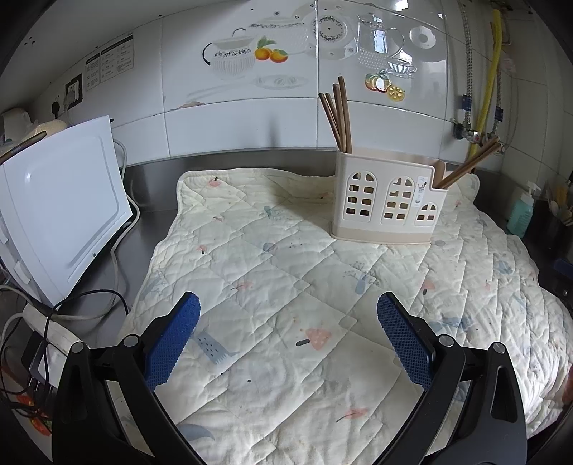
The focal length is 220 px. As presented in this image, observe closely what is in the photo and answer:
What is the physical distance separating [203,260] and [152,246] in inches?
5.61

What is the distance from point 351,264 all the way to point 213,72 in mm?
443

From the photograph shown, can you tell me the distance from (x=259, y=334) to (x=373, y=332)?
12.5 centimetres

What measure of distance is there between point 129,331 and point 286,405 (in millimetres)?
198

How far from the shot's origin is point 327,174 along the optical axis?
1.489 ft

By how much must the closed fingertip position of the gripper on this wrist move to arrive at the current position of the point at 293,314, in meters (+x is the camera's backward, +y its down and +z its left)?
(-0.107, 0.058, -0.005)

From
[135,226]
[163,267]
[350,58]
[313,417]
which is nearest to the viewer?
[313,417]

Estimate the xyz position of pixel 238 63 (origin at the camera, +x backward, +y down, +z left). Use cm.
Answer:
(-33.7, -33.4, 10.0)

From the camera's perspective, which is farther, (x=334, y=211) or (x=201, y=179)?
(x=201, y=179)

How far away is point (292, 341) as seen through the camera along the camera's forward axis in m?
0.21

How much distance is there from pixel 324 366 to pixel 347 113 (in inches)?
11.71

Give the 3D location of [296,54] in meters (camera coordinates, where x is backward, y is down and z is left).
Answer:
(-0.334, -0.349, -0.016)

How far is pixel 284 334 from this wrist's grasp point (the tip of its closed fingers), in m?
0.11

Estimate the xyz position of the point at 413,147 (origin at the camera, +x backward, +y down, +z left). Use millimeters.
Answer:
(-448, -206, -304)

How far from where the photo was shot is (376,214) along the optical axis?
32.6 cm

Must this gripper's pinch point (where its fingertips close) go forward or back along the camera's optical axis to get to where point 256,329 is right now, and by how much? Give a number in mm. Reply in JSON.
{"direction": "forward", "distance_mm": 89}

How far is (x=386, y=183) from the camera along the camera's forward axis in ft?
0.96

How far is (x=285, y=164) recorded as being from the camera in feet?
1.44

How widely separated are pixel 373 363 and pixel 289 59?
50.4 cm

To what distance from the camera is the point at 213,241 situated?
1.155 feet

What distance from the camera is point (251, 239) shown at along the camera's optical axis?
359 millimetres

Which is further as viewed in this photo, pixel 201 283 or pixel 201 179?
pixel 201 179

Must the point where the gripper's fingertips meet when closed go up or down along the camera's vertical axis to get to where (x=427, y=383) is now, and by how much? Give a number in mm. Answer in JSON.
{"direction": "down", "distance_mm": 19}

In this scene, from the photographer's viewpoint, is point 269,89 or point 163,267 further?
point 269,89

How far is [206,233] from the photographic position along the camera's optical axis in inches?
14.64

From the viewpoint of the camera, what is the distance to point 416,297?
0.819ft

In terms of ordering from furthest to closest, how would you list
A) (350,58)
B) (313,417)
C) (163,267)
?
(350,58) > (163,267) > (313,417)
